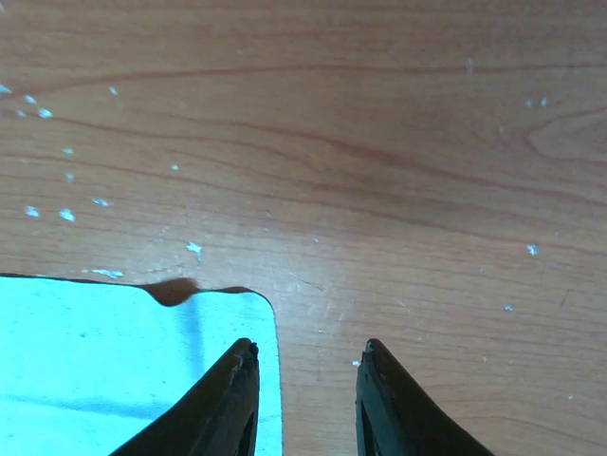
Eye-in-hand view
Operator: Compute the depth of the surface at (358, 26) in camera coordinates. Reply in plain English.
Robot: 4 inches.
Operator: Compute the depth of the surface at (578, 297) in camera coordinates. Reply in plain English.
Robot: 5 inches.
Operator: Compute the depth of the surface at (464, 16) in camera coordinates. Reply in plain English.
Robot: 4 inches.
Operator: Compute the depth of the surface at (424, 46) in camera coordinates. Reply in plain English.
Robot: 4 inches.
